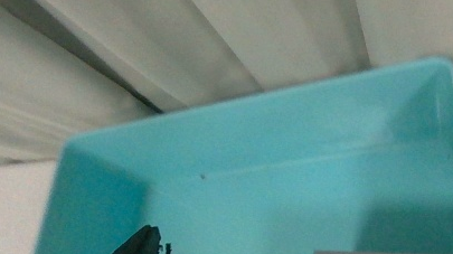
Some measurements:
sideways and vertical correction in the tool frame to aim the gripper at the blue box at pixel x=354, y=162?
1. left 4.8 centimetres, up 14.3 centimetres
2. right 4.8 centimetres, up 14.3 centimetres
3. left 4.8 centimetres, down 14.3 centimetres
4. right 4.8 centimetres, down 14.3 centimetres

4

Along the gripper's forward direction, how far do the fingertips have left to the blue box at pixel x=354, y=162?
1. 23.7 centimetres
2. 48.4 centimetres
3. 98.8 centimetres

1

